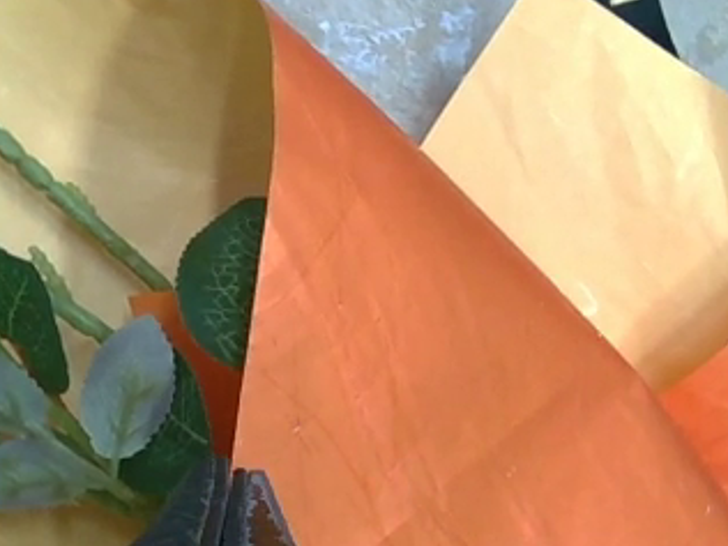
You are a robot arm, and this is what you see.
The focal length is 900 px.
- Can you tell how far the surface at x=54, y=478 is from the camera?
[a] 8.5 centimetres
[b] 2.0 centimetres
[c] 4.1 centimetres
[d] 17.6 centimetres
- d
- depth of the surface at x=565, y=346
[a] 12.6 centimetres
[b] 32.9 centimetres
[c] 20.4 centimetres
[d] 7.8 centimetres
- c
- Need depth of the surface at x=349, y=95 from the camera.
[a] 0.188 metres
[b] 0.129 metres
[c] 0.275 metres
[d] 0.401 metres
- a
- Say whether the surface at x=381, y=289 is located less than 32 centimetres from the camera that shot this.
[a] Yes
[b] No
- a
